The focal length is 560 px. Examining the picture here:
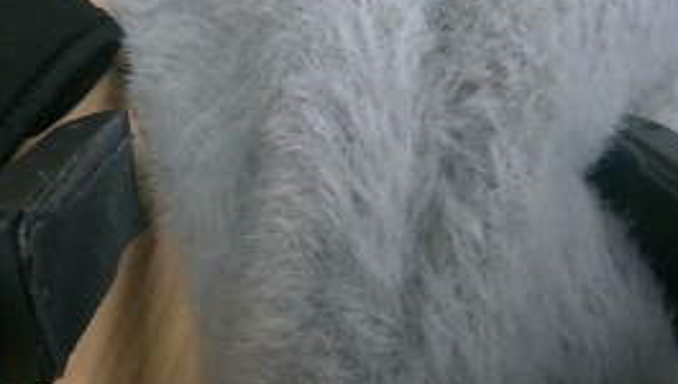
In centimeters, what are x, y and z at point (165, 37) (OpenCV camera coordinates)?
(-2.9, -2.6, 9.1)

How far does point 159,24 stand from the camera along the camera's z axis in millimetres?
91

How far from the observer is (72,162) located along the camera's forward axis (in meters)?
0.076

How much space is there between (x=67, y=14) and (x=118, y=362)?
6.2 centimetres

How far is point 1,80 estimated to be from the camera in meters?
0.083

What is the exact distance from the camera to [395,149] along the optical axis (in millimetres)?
81

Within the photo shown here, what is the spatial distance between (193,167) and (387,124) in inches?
1.31

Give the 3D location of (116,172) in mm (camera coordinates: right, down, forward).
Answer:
(-35, -3, 86)

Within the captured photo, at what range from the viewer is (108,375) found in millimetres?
101

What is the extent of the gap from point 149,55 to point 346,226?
0.045 m

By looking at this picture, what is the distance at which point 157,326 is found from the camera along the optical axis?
0.104m

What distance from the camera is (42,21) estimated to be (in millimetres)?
86

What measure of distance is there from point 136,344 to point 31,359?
0.124 ft

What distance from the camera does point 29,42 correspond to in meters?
0.085

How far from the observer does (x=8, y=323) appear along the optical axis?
0.213 feet

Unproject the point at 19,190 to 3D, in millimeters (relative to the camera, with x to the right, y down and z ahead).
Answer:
(-40, 0, 68)
